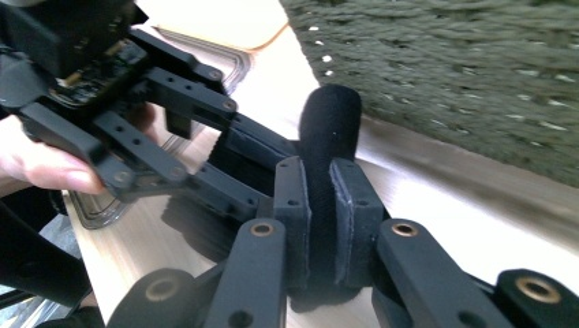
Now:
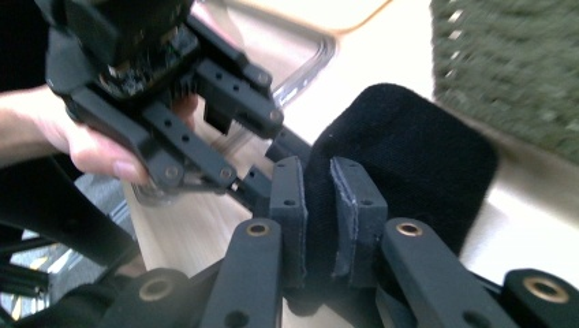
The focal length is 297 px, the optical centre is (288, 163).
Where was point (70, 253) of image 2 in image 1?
[42, 307]
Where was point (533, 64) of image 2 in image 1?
[364, 58]
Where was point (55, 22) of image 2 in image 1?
moved
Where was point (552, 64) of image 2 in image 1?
[373, 57]
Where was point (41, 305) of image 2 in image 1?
out of view
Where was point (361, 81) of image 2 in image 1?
[270, 88]
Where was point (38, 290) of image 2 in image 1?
out of view
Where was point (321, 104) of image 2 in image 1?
hidden
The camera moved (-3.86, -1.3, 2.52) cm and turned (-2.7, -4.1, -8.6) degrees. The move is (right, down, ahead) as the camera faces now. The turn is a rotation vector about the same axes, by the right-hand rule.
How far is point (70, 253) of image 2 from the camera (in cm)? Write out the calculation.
In image 1: (42, 307)
Lens distortion: small
Without the rotation = (42, 307) rotated by (2.7, 4.1, 8.6) degrees = (64, 249)
Disparity in x = 64 − 70 = -6 px, too small to triangulate
Depth by eye ≈ 132.3 cm
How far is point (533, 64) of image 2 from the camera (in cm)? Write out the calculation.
In image 1: (364, 58)
Lens distortion: small
Without the rotation = (364, 58) rotated by (2.7, 4.1, 8.6) degrees = (405, 54)
Disparity in x = 405 − 533 = -128 px
Pixels from centre = 405 − 288 = 117 px
Depth = (focal length × move right − pixels from centre × move ahead) ÷ disparity = (297 × (-3.86) − 117 × 2.52) ÷ (-128) = (-1146.42 − 294.84) ÷ (-128) = -1441.26 ÷ (-128) = 11.3 cm
